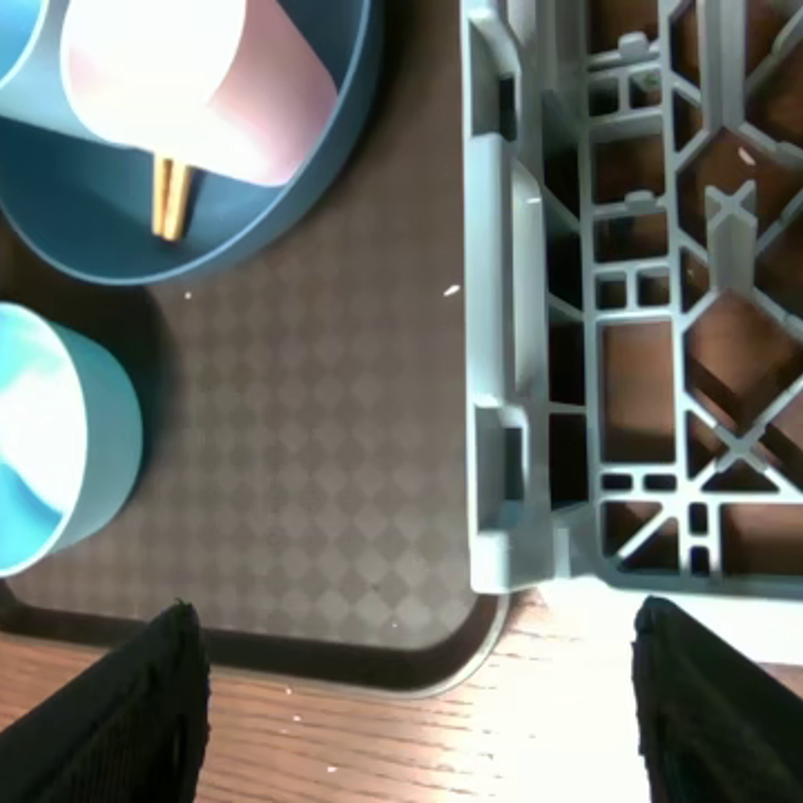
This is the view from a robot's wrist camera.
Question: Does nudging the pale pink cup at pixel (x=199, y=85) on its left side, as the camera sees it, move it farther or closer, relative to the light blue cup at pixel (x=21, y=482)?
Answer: Farther.

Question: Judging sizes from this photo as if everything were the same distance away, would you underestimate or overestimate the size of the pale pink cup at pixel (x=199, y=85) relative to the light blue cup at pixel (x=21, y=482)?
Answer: Overestimate.

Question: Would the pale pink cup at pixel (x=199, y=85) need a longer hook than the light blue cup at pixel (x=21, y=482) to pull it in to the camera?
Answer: No.

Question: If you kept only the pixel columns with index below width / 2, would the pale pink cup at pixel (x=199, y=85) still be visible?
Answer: Yes.

